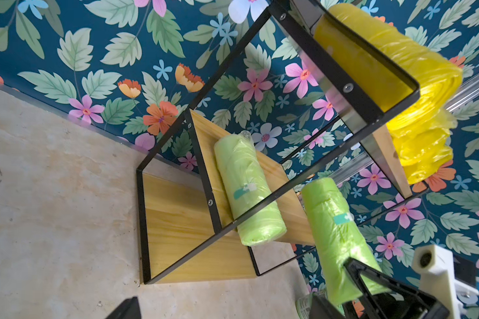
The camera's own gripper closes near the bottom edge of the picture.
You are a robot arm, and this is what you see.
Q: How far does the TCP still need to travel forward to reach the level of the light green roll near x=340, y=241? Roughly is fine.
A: 0.12 metres
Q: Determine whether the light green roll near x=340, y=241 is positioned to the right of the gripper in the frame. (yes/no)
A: yes
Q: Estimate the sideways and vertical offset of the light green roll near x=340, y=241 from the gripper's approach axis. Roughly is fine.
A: 0.12 metres right / 0.07 metres down
